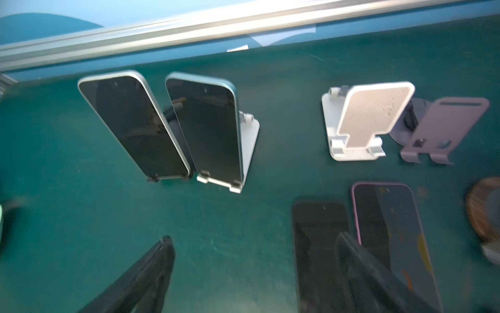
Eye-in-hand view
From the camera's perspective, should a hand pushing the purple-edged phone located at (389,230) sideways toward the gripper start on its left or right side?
Right
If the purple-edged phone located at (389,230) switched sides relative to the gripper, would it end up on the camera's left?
Yes
